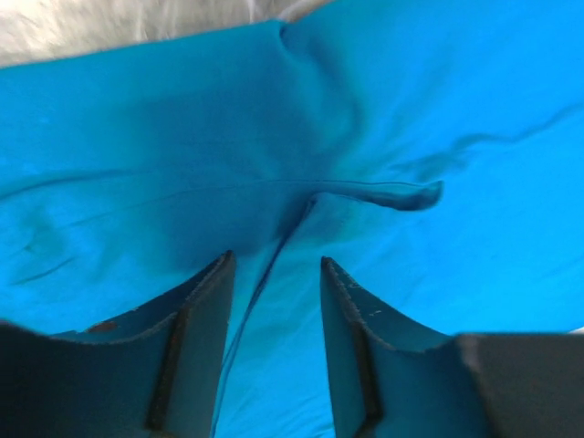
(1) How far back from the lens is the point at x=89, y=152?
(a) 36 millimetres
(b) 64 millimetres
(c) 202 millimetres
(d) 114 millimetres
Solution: (d) 114 millimetres
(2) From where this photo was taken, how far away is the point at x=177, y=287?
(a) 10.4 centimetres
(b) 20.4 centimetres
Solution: (a) 10.4 centimetres
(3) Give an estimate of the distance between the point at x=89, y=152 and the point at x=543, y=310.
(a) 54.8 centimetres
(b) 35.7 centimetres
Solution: (b) 35.7 centimetres
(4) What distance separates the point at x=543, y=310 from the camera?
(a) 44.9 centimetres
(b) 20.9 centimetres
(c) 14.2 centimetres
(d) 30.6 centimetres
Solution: (d) 30.6 centimetres
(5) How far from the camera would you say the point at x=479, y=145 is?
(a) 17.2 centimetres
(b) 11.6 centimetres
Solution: (a) 17.2 centimetres
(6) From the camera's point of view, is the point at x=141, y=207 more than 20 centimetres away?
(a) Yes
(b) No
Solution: (b) No
